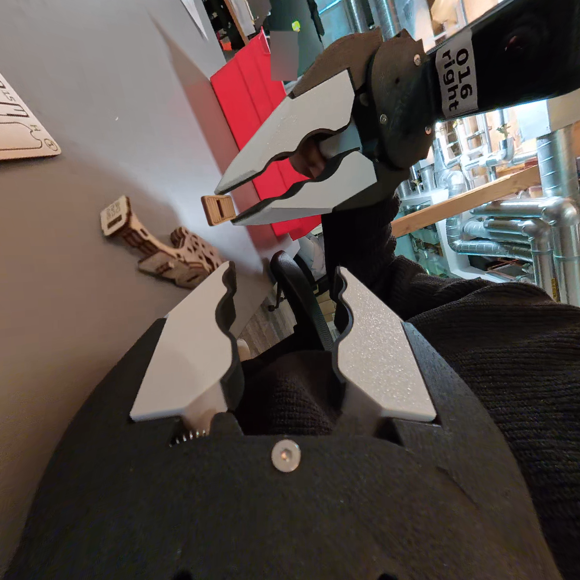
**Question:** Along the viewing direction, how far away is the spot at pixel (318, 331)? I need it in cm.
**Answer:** About 34.9 centimetres

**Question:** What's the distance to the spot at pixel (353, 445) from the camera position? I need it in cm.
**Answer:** About 5.2 centimetres

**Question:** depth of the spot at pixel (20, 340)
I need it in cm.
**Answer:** About 7.5 centimetres

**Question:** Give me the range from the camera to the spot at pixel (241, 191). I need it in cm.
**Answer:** About 34.6 centimetres

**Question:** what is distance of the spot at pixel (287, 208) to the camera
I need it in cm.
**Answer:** About 14.5 centimetres

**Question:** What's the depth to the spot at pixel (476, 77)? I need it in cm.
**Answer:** About 13.4 centimetres

